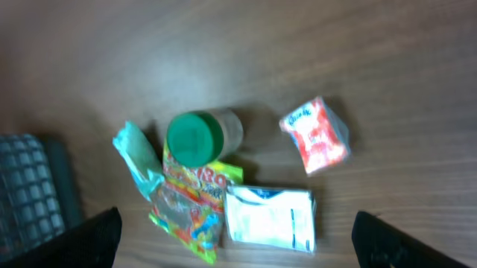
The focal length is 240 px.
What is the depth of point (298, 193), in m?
0.29
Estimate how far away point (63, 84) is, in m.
0.50
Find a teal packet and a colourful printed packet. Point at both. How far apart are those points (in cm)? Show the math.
Teal packet: pixel (133, 146), depth ≈ 38.4 cm
Colourful printed packet: pixel (318, 131), depth ≈ 26.4 cm
Gap in the image plane ≈ 25.6 cm
Depth gap = 38.4 − 26.4 = 12.0 cm
Straight-line distance = √(gap in the image plane² + depth gap²) = √(25.6² + 12.0²) = 28.3 cm
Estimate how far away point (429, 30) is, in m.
0.24
